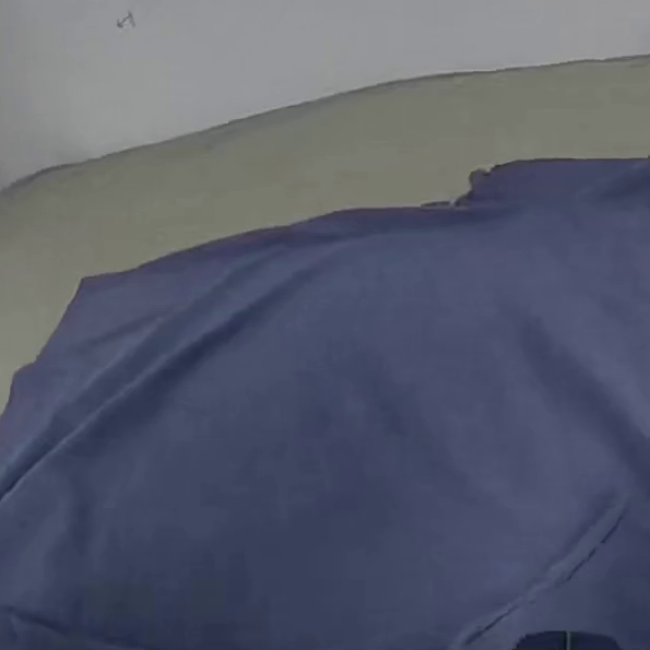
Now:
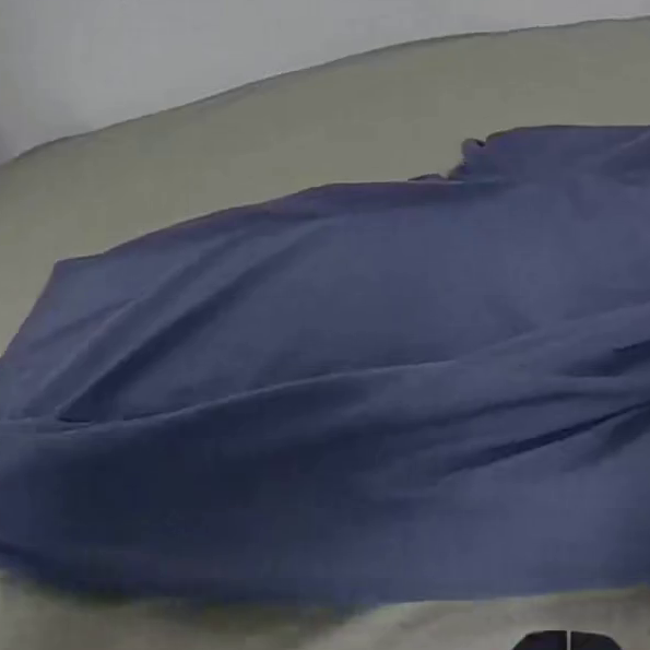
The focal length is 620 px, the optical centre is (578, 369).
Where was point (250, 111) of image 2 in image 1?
[251, 144]
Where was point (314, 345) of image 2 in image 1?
[349, 348]
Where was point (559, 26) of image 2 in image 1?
[539, 66]
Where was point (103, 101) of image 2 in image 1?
[98, 130]
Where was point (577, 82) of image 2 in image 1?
[561, 120]
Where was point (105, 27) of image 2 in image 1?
[102, 59]
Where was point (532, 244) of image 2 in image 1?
[535, 262]
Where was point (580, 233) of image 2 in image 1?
[576, 252]
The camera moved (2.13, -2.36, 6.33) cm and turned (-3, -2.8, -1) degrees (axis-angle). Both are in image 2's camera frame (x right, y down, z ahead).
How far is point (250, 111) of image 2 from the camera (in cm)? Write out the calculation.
Match in image 1: (251, 144)
Lens distortion: too large to triangulate
Estimated depth ≈ 78.7 cm
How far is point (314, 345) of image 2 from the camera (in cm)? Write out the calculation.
Match in image 1: (349, 348)
Lens distortion: too large to triangulate
Estimated depth ≈ 34.5 cm
